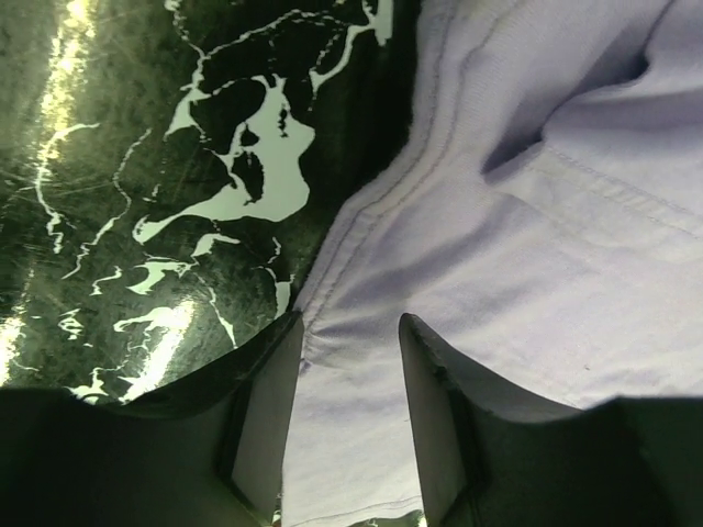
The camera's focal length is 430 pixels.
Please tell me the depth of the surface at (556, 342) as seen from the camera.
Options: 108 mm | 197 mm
197 mm
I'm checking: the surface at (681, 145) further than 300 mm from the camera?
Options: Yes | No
No
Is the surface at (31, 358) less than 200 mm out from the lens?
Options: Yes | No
Yes
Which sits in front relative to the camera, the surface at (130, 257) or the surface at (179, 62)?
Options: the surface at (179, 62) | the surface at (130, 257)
the surface at (179, 62)
